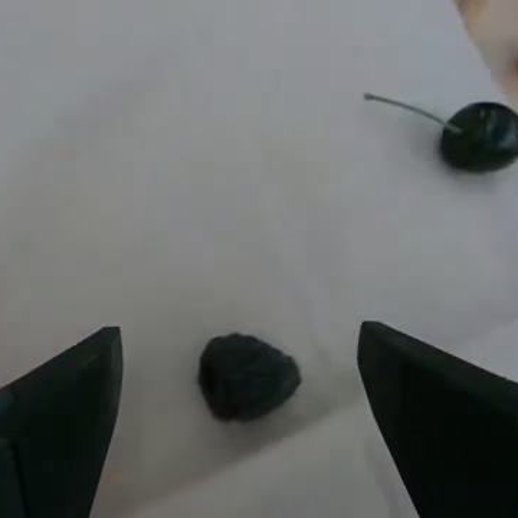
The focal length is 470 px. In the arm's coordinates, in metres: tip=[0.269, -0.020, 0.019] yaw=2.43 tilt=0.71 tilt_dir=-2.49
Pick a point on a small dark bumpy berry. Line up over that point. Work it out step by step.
Small dark bumpy berry: pixel (246, 373)
Spot straight below the gripper: (221, 356)
Error right in the picture ≈ 0.007 m
Error up in the picture ≈ -0.005 m
Picture right, in the arm's axes = (cos(yaw), sin(yaw)) = (cos(2.43), sin(2.43)) = (-0.757, 0.653)
Picture up, in the arm's axes = (-sin(yaw), cos(yaw)) = (-0.653, -0.757)
Move = error right × picture right + error up × picture up = 0.007 × (-0.757, 0.653) + (-0.005) × (-0.653, -0.757) = (-0.002, 0.008) m
Goal = tip + move = (0.269, -0.020) + (-0.002, 0.008) = (0.267, -0.012) m
Distance to move = √((-0.002)² + 0.008²) = 0.008 m
Lined up before moving (within 0.02 m)? 0.008 < 0.02, so yes
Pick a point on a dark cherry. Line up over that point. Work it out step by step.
Dark cherry: pixel (484, 135)
Spot straight below the gripper: (221, 356)
Error right in the picture ≈ 0.089 m
Error up in the picture ≈ 0.073 m
Picture right, in the arm's axes = (cos(yaw), sin(yaw)) = (cos(2.43), sin(2.43)) = (-0.757, 0.653)
Picture up, in the arm's axes = (-sin(yaw), cos(yaw)) = (-0.653, -0.757)
Move = error right × picture right + error up × picture up = 0.089 × (-0.757, 0.653) + 0.073 × (-0.653, -0.757) = (-0.115, 0.003) m
Goal = tip + move = (0.269, -0.020) + (-0.115, 0.003) = (0.154, -0.017) m
Distance to move = √((-0.115)² + 0.003²) = 0.115 m
Lined up before moving (within 0.02 m)? 0.115 ≥ 0.02, so no
